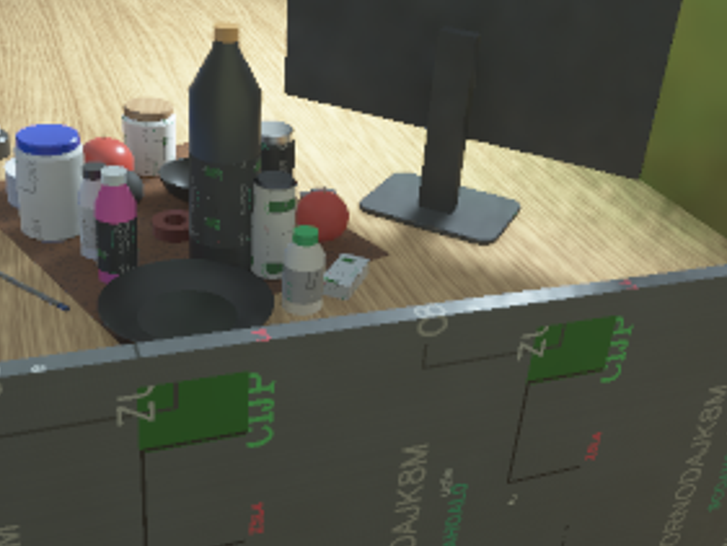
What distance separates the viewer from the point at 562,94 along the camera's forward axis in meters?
1.26

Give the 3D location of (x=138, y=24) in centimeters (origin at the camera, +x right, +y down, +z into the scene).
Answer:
(-52.5, -58.4, 217.6)

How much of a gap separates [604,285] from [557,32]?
48.8 cm

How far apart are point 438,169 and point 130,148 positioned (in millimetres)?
467

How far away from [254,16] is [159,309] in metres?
1.40

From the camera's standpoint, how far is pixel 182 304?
1121mm

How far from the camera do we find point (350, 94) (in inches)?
55.35

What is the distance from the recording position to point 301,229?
3.622 feet

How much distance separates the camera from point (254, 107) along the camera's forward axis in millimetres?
1106

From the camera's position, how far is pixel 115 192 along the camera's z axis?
3.621ft

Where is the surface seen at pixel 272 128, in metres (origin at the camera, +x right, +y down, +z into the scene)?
(-0.129, -0.210, 1.333)

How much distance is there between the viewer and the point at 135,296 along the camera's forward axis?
3.668 ft

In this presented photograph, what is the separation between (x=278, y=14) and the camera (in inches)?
93.42

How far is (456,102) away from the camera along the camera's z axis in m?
1.31

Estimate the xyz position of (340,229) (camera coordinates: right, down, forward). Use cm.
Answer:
(-3.1, -6.2, 127.3)
